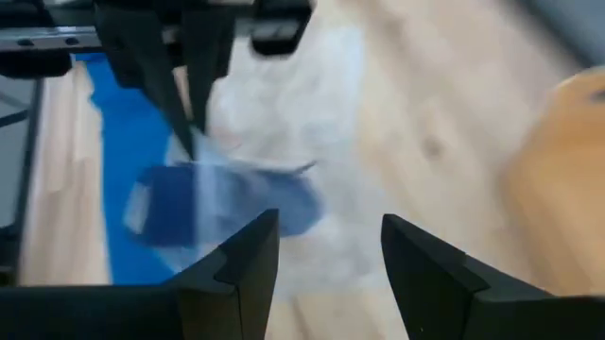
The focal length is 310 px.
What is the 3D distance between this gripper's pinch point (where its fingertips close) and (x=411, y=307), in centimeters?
3.7

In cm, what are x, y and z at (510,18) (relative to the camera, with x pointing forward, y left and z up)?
(44.6, -30.6, 22.6)

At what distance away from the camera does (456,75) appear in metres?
0.410

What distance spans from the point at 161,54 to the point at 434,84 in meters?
0.356

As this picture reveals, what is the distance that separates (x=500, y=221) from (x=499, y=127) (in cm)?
12.1

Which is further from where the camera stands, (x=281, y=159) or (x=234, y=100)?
(x=234, y=100)

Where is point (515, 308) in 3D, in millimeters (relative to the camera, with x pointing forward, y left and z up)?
(49, -34, -22)

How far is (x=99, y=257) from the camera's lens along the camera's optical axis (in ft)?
1.132

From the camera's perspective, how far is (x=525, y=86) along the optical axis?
392 millimetres

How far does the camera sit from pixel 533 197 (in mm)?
309

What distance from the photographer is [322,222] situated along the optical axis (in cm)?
34.0

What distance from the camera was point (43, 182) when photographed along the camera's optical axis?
1.302 ft

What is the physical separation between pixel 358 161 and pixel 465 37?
10.16 inches

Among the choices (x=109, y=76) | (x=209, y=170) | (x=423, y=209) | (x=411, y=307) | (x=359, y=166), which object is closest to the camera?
(x=411, y=307)

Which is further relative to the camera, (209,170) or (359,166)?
(359,166)

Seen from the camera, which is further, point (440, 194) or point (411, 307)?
point (440, 194)

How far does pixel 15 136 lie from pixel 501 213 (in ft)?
2.114

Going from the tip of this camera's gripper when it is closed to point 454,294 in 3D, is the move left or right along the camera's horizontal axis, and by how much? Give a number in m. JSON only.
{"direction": "right", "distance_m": 0.021}

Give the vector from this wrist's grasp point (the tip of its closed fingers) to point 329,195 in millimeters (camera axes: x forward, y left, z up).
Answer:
(244, -19, -9)

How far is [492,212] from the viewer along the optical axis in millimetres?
326

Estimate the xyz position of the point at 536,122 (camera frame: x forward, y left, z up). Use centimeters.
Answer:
(36.7, -28.3, 5.9)

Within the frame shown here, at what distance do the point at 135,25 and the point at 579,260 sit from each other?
1.154 ft

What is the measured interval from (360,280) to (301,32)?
237 millimetres

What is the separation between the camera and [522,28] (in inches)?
17.12

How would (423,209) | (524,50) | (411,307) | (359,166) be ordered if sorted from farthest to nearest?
1. (524,50)
2. (359,166)
3. (423,209)
4. (411,307)

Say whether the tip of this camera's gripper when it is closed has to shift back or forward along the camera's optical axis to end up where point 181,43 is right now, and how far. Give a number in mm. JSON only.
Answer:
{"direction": "forward", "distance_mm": 59}

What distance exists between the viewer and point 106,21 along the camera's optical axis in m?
0.149
